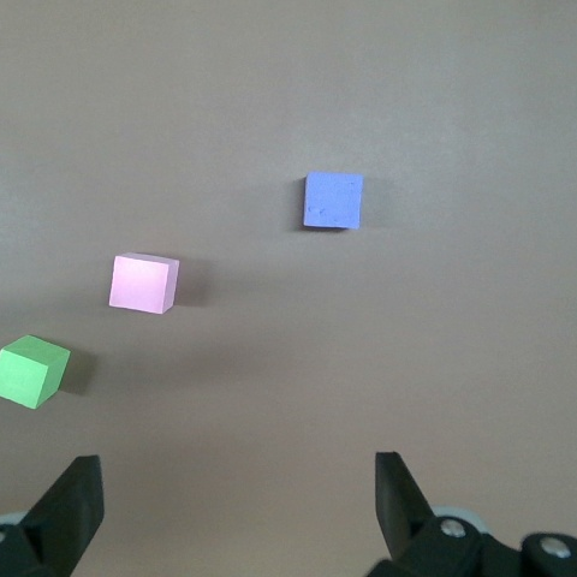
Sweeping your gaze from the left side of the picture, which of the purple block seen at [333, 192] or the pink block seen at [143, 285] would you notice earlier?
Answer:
The pink block
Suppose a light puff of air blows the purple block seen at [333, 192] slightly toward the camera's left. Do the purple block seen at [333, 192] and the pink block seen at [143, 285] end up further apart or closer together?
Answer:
Closer together
